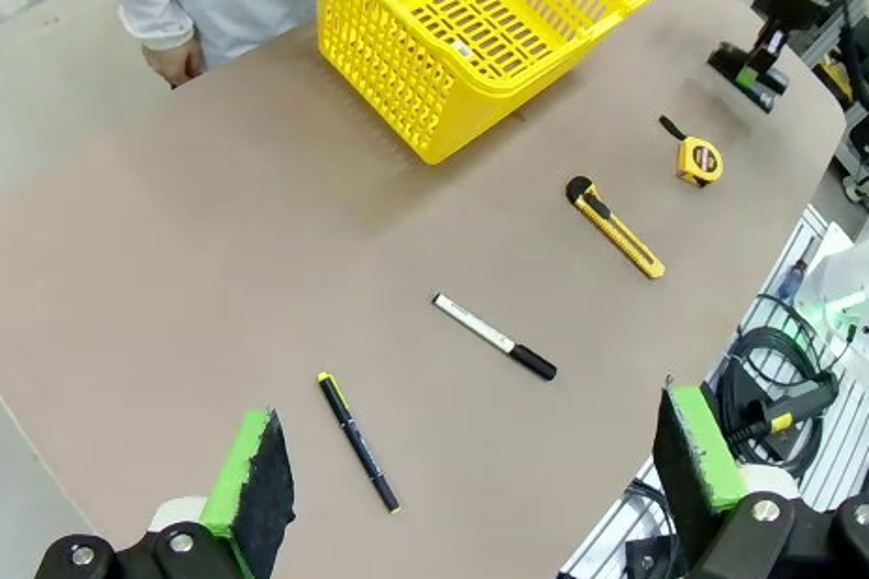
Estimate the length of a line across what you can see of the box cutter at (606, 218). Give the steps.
Actual span ≈ 14.7 cm
Endpoints: (569, 181), (662, 274)
Apparent span = √((662 − 569)² + (274 − 181)²) = 132 px
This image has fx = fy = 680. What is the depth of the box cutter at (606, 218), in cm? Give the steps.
Distance = focal length × actual span / apparent span = 680 × 14.7 / 132 = 75.7 cm
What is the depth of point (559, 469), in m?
0.591
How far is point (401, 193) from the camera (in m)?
0.682
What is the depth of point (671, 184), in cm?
79.7
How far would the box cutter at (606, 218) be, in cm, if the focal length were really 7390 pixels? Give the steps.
Distance = focal length × actual span / apparent span = 7390 × 14.7 / 132 = 823.0 cm
